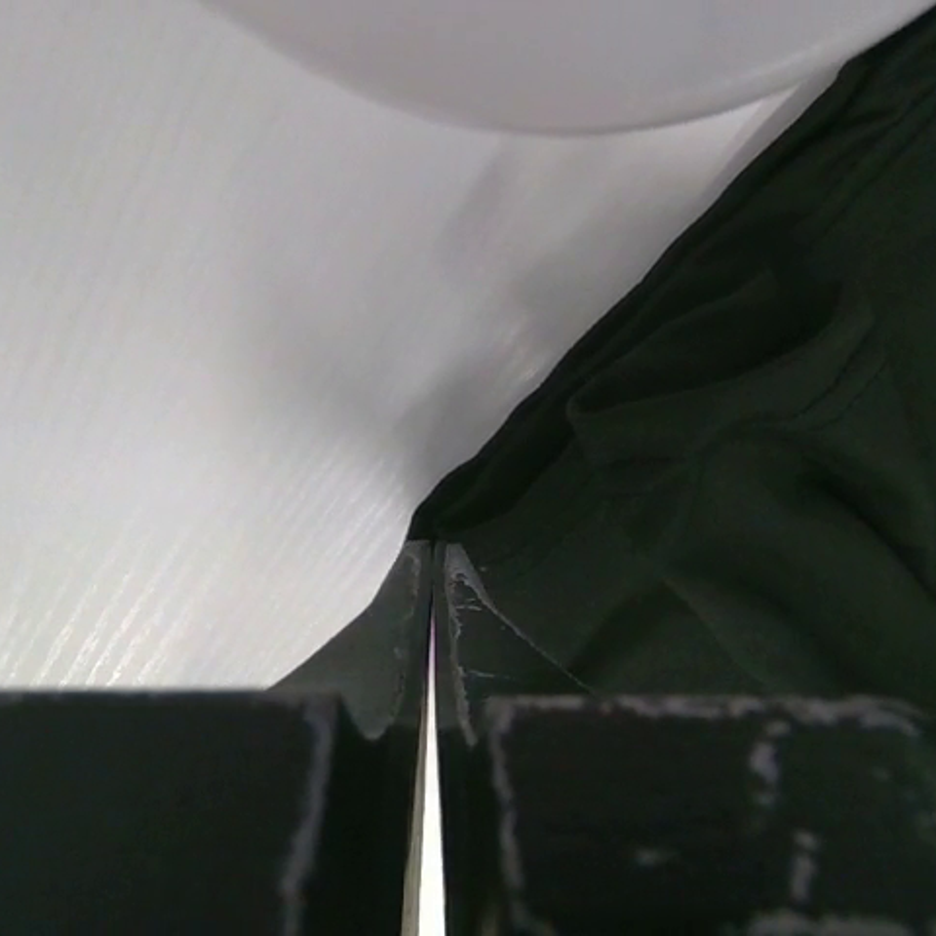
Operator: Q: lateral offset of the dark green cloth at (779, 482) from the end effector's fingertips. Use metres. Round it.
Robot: 0.07 to the right
